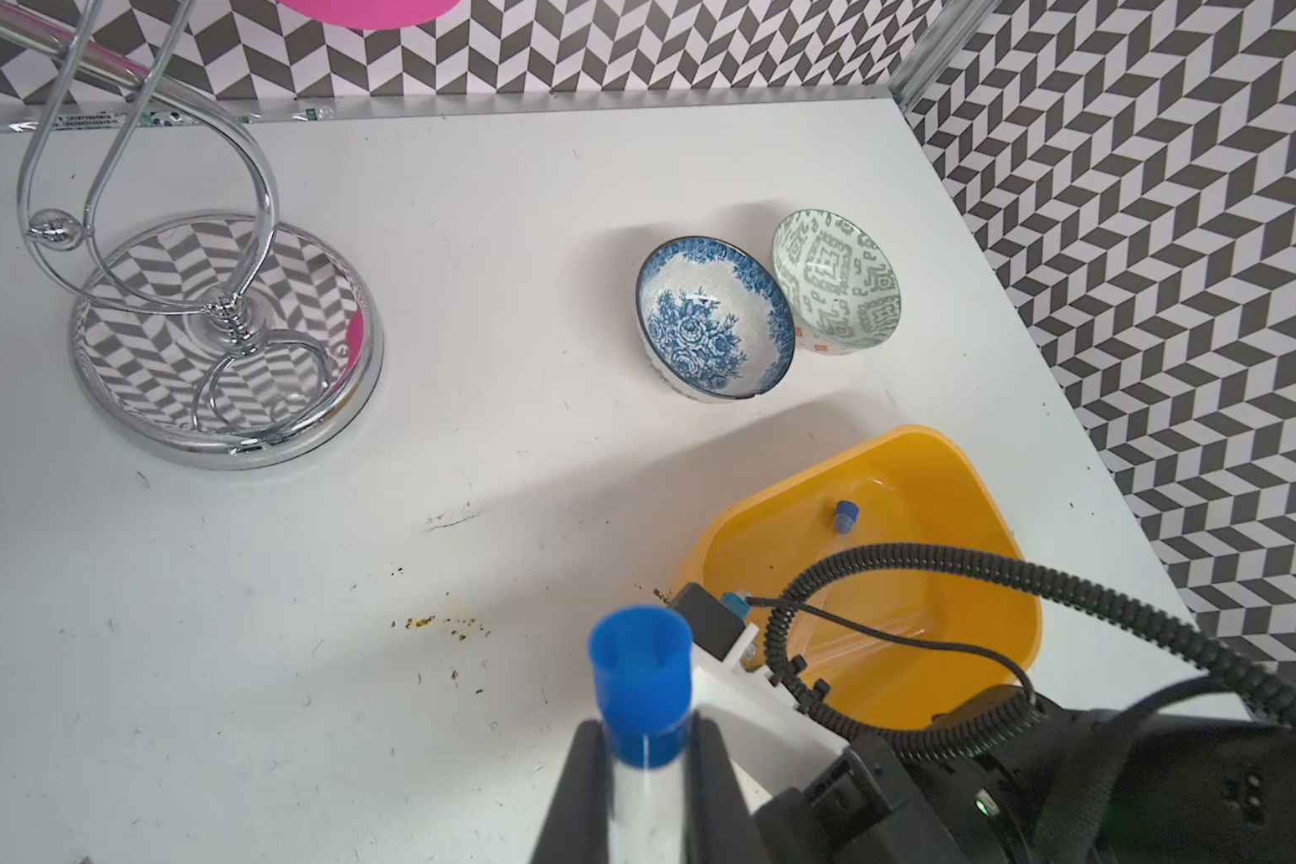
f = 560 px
**Tell me how wide the blue-patterned bowl at (x=714, y=311) is. Roughly is fine.**
109 millimetres

**Give me the width of the blue cap at (x=641, y=643), please. Roughly is fine.**
14 millimetres

**Please tell me the depth of the yellow tray as seen from the camera. Roughly is fine.**
435 millimetres

**Which one is more in the foreground, the blue cap at (x=641, y=643) or the blue-patterned bowl at (x=714, y=311)?**
the blue cap

